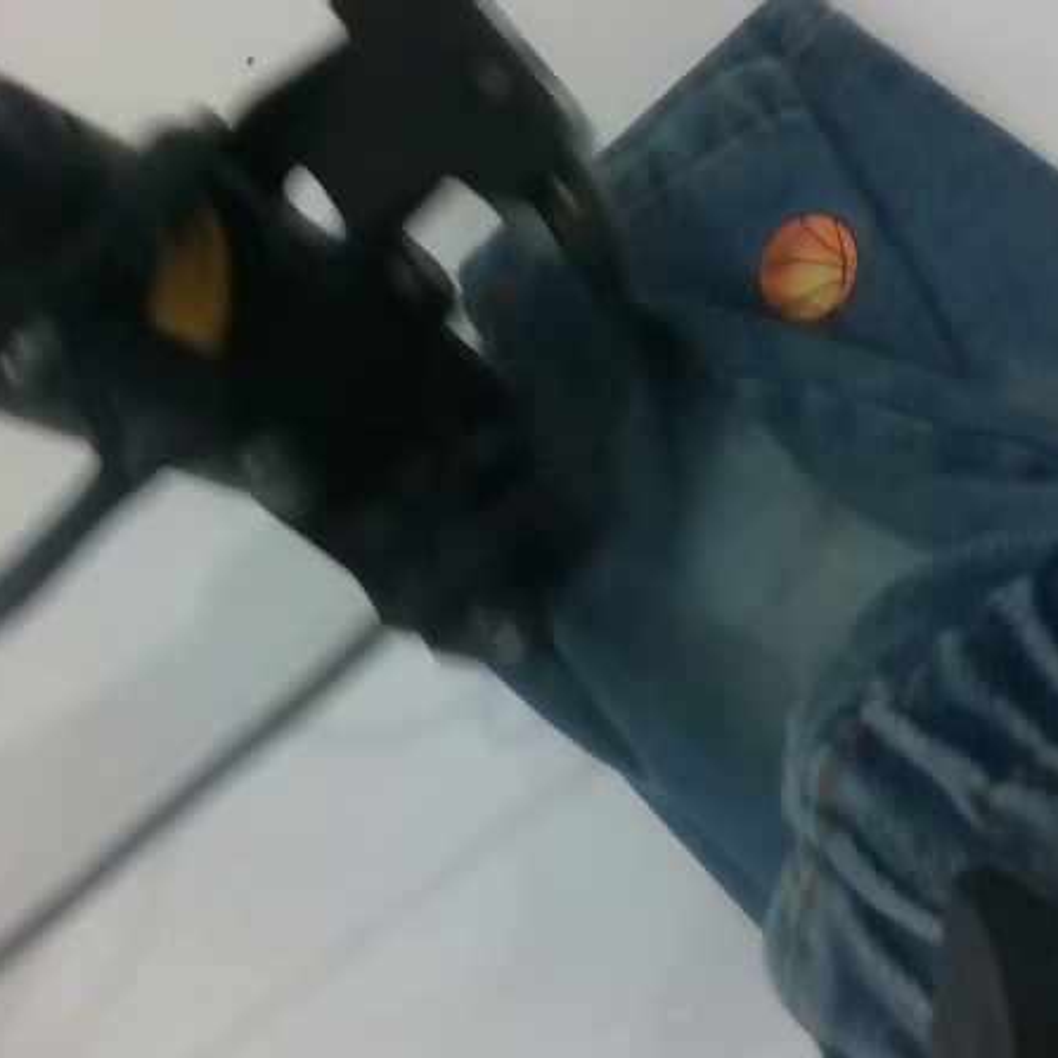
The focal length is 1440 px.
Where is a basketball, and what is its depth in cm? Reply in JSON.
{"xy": [808, 273], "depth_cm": 39.6}
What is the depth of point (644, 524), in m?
0.39
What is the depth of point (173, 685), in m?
0.49
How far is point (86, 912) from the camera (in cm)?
48.6
